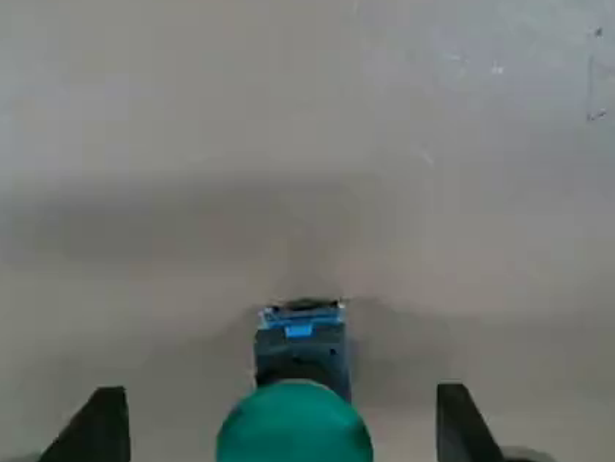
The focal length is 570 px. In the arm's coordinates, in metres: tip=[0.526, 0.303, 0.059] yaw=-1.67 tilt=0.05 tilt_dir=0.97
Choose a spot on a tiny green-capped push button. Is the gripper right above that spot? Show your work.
Tiny green-capped push button: at (295, 451)
Where the gripper would land: (287, 392)
Offset right in the picture ≈ 0.004 m
Offset up in the picture ≈ -0.004 m
Picture right, in the arm's axes = (cos(yaw), sin(yaw)) = (cos(-1.67), sin(-1.67)) = (-0.099, -0.995)
Picture up, in the arm's axes = (-sin(yaw), cos(yaw)) = (0.995, -0.099)
Move = offset right × picture right + offset up × picture up = 0.004 × (-0.099, -0.995) + (-0.004) × (0.995, -0.099) = (-0.004, -0.004) m
Goal = tip + move = (0.526, 0.303) + (-0.004, -0.004) = (0.522, 0.299) m
Length of the move = √((-0.004)² + (-0.004)²) = 0.006 m
Lined up (within 0.02 m)? 0.006 < 0.02, so yes
